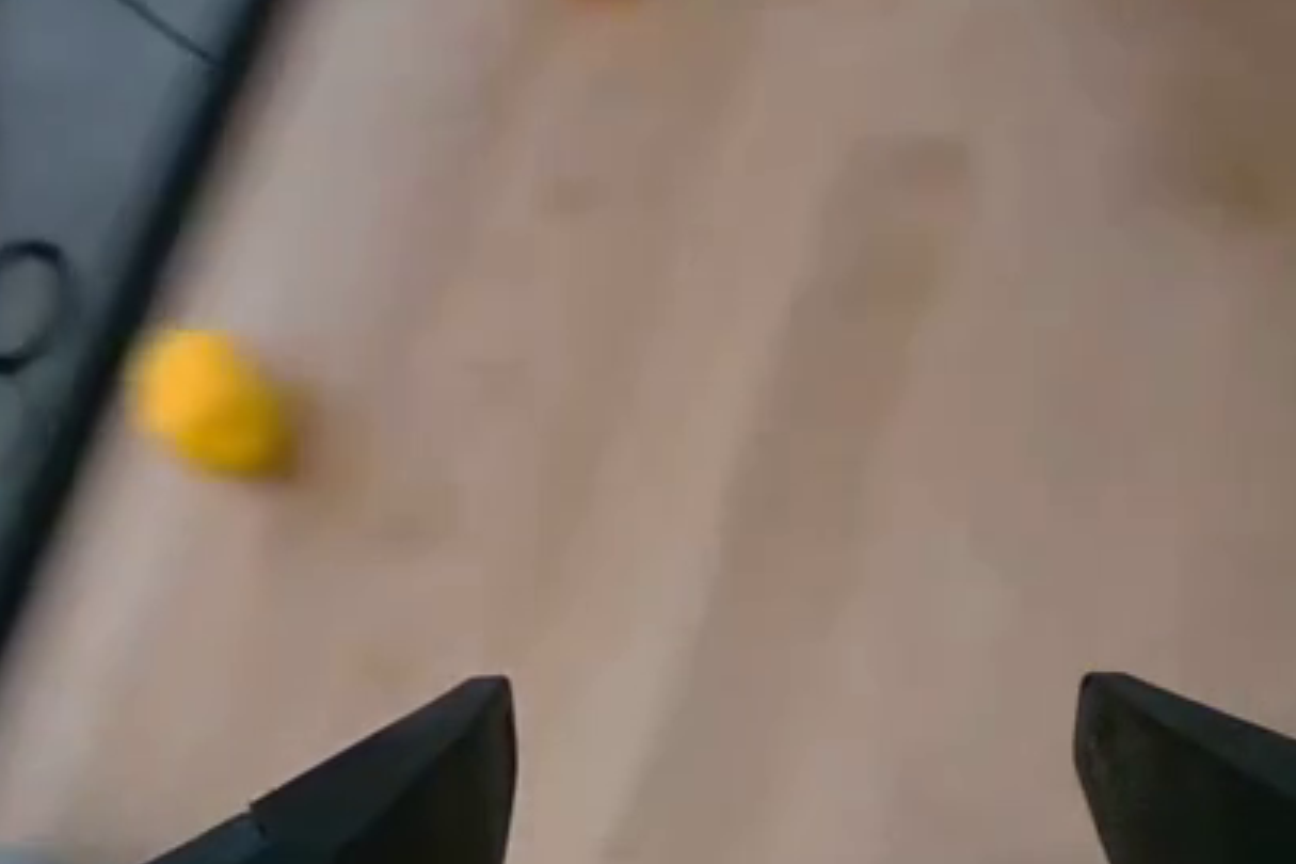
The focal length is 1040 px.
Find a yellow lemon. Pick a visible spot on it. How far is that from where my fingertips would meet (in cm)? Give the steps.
Where the fingertips would meet: at (792, 738), depth ≈ 11.0 cm
Yellow lemon: at (209, 404), depth ≈ 38.9 cm
Forward = object depth − fingertip depth = 38.9 − 11.0 = 27.9 cm
Right of the fingertips ≈ -19.4 cm
Down from the fingertips ≈ -7.7 cm
Straight-line distance = √(forward² + right² + down²) = √(27.9² + (-19.4)² + (-7.7)²) = 34.8 cm
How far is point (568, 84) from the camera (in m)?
0.419
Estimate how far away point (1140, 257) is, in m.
0.314
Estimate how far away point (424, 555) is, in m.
0.379
